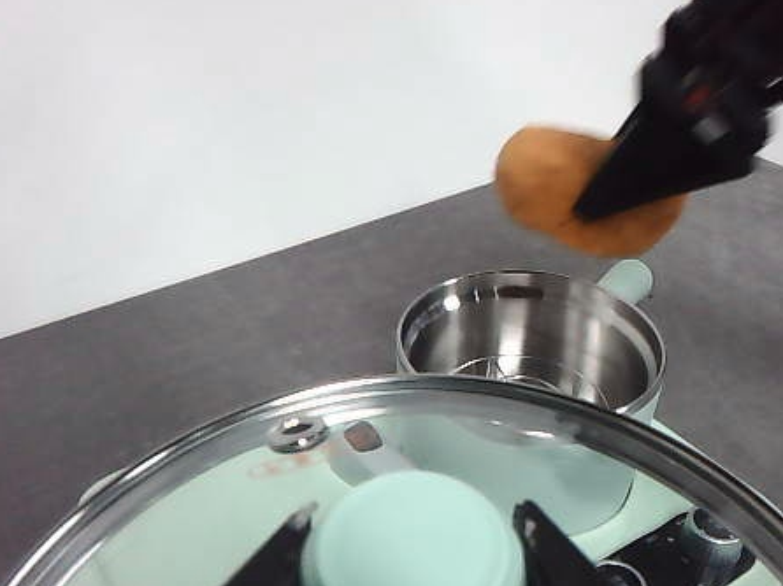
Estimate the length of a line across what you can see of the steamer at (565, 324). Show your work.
Real size ≈ 14.9 cm
Edge pixels: (422, 295), (664, 345)
Size in the image = sqrt((664 - 422)^2 + (345 - 295)^2) = 247 px
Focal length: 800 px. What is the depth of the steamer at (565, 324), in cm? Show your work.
Depth = focal length * real size / size in the image = 800 * 14.9 / 247 = 48.3 cm
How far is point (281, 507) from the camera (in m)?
0.18
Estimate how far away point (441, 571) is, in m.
0.10
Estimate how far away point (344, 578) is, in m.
0.10
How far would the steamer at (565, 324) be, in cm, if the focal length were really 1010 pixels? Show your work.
Depth = focal length * real size / size in the image = 1010 * 14.9 / 247 = 60.9 cm
